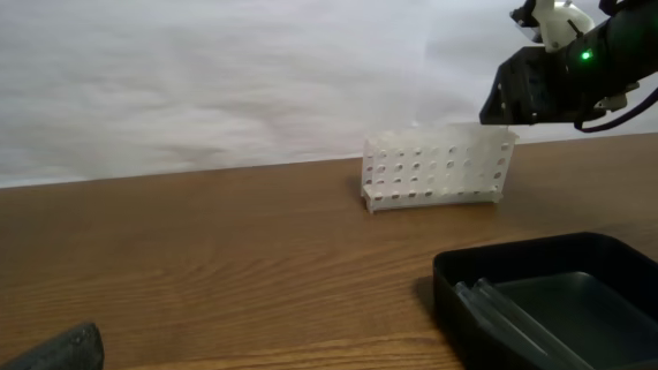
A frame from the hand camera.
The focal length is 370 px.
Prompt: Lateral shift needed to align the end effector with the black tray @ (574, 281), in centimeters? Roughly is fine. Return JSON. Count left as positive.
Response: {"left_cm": -27}

